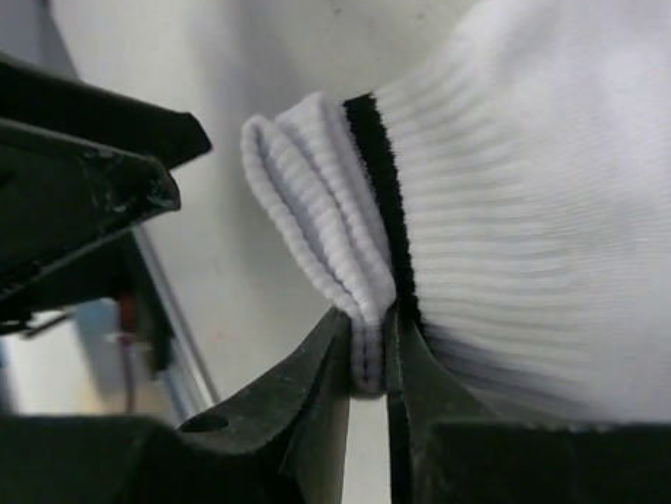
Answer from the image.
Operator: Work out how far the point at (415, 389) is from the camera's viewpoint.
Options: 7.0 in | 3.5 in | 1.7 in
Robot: 3.5 in
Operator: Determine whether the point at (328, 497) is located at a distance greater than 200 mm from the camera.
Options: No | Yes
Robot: No
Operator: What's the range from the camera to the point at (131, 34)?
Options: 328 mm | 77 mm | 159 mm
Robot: 328 mm
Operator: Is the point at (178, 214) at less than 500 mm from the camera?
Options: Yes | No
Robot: Yes
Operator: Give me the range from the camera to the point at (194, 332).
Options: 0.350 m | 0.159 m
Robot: 0.350 m
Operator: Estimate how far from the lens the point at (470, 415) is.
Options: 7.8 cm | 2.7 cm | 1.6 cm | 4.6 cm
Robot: 7.8 cm
